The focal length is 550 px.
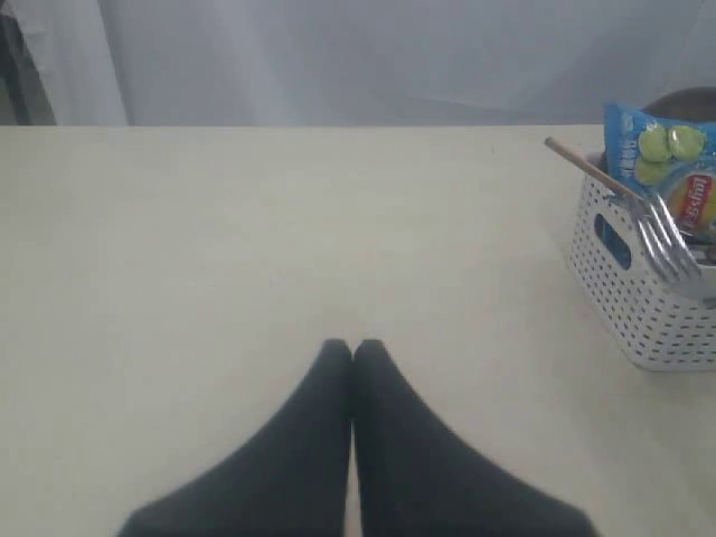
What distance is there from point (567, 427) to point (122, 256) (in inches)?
13.57

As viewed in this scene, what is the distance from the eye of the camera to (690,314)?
32.9 cm

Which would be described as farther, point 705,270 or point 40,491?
point 705,270

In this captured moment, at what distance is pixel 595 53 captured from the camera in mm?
778

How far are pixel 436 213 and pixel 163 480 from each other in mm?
327

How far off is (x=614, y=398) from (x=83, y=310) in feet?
1.17

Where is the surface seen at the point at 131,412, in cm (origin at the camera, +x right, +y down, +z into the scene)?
(-13.0, 9.7, 32.0)

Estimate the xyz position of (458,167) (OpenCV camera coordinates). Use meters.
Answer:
(0.111, -0.083, 0.600)

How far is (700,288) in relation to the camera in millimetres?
315

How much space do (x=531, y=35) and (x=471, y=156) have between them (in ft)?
0.83

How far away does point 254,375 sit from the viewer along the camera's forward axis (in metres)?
0.35

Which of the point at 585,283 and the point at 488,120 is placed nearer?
the point at 585,283

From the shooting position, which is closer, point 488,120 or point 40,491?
point 40,491

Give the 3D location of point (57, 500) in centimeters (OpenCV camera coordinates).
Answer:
(-14.8, 12.7, 27.5)

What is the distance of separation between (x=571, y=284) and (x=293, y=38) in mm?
490

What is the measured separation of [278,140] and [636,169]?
1.267 feet

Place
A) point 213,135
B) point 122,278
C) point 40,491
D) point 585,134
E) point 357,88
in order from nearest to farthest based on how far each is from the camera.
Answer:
point 40,491 → point 122,278 → point 213,135 → point 585,134 → point 357,88

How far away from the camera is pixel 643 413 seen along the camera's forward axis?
334 mm

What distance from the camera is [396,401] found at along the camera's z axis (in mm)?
86

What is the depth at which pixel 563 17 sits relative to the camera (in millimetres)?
745

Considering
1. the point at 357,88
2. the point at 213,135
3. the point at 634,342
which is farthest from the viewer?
the point at 357,88

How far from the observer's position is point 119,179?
0.54 m

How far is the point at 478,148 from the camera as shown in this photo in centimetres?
64.3
